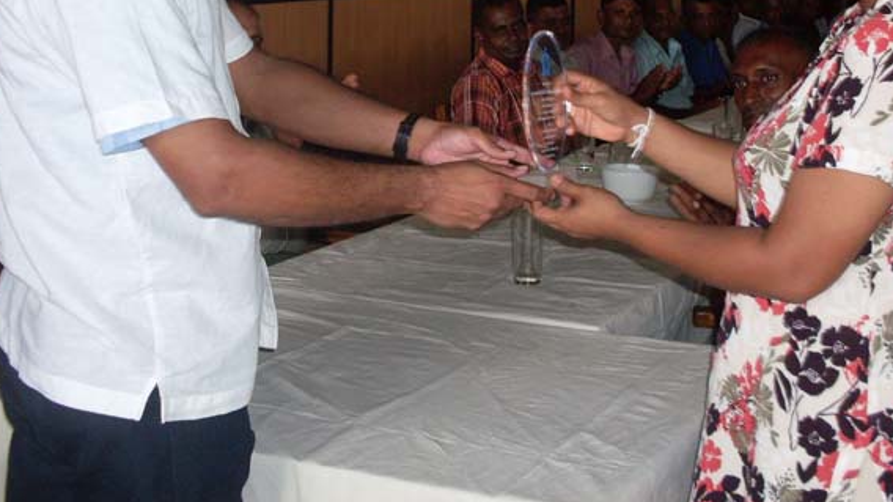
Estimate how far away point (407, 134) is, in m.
1.631
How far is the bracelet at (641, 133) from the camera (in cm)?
162.0
